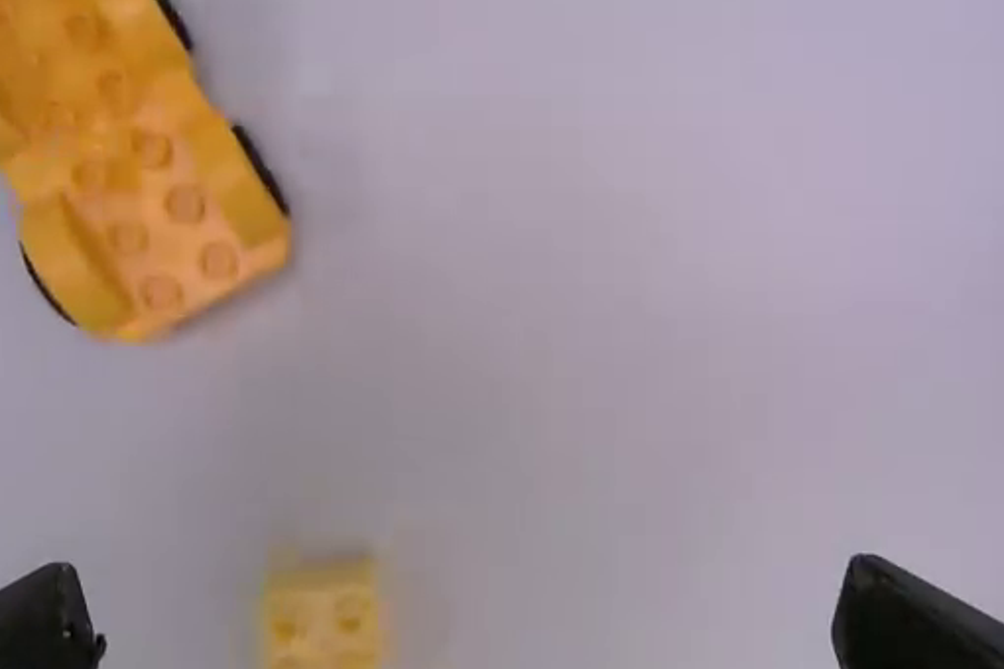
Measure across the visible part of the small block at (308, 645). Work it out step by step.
Actual span ≈ 3.1 cm
Edges: (263, 647), (387, 644)
Apparent span = √((387 - 263)² + (647 - 644)²) = 124 px
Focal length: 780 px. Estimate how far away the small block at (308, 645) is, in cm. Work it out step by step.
Depth = focal length · actual span / apparent span = 780 · 3.1 / 124 = 19.5 cm
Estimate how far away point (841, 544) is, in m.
0.24
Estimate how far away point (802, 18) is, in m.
0.23
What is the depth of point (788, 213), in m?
0.23
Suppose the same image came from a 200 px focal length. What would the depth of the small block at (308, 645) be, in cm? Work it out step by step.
Depth = focal length · actual span / apparent span = 200 · 3.1 / 124 = 5.0 cm
